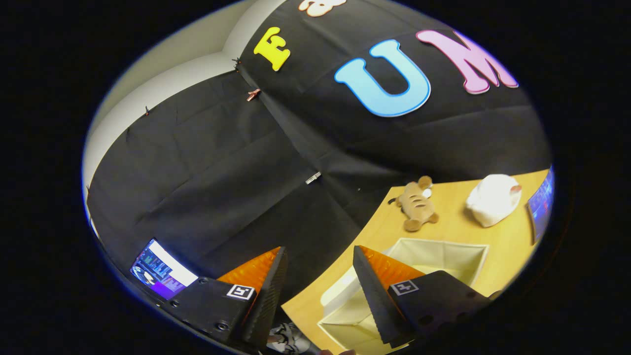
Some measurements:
The storage box near x=438, y=254: how much farther than the surface at x=374, y=263? Answer: ~10.4 centimeters
what's the real distance the surface at x=252, y=141 to the surface at x=221, y=210 Answer: ~46.8 centimeters
Locate a plush toy with one point. Answer: x=416, y=202
